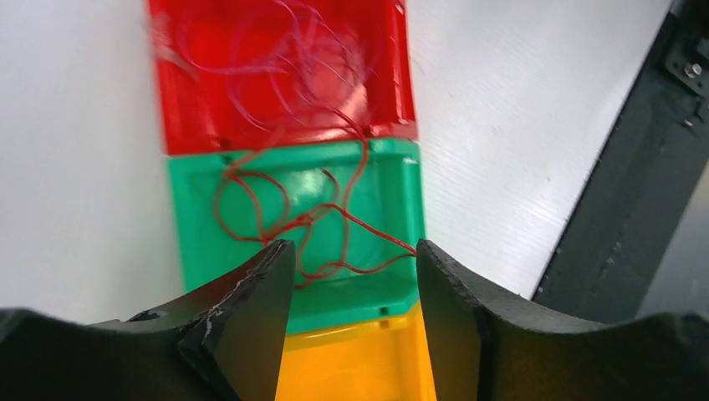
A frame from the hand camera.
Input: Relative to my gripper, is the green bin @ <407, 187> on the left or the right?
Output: right
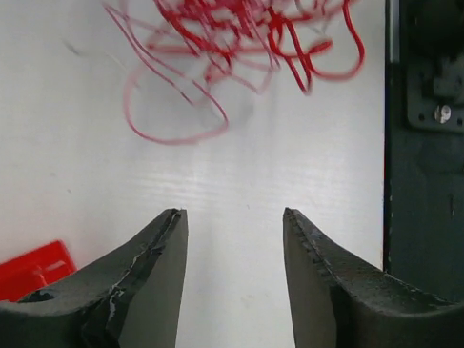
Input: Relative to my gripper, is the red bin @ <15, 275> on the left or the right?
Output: left
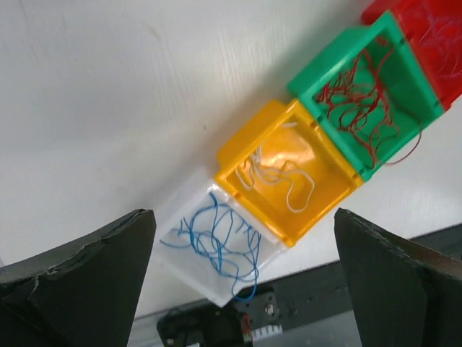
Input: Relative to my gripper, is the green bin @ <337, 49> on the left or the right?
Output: right
